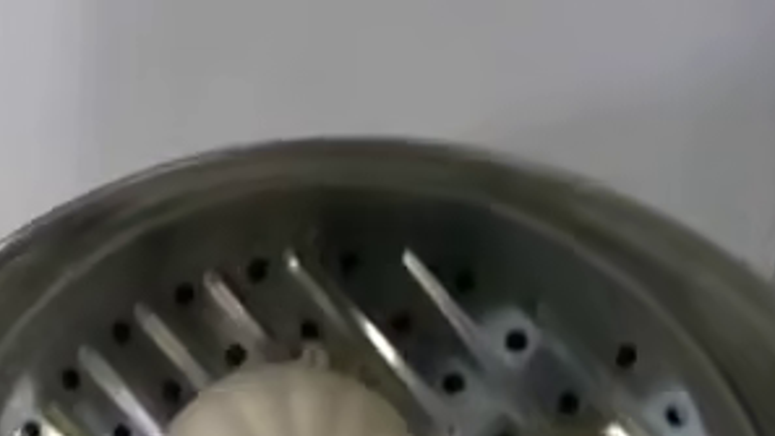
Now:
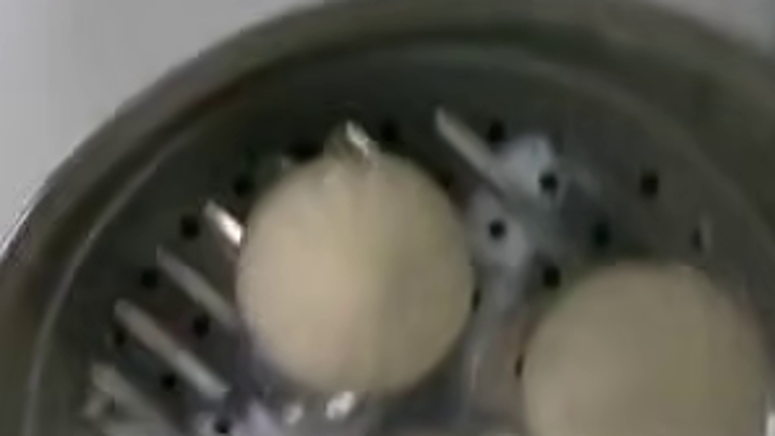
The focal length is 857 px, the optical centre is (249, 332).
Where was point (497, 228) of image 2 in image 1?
[453, 383]
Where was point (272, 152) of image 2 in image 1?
[221, 264]
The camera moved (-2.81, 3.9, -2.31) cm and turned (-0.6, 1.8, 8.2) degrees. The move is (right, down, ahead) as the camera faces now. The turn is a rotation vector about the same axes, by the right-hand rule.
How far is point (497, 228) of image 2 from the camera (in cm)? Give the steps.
In image 1: (453, 383)
Lens distortion: small
Corrected for the turn = (453, 383) rotated by (0.6, -1.8, -8.2) degrees = (429, 346)
Parallax in y = 346 - 228 = 118 px
Pixels from centre = 346 - 332 = 14 px
Depth = (focal length * move down - pixels from centre * move ahead) / parallax = (857 * 3.9 - 14 * (-2.31)) / 118 = (3342.3 - (-32.34)) / 118 = 3374.64 / 118 = 28.6 cm
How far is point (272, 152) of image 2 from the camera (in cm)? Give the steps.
In image 1: (221, 264)
Lens distortion: small
Corrected for the turn = (221, 264) rotated by (0.6, -1.8, -8.2) degrees = (184, 261)
Parallax in y = 261 - 152 = 109 px
Pixels from centre = 261 - 332 = -71 px
Depth = (focal length * move down - pixels from centre * move ahead) / parallax = (857 * 3.9 - (-71) * (-2.31)) / 109 = (3342.3 - 164.01) / 109 = 3178.29 / 109 = 29.2 cm
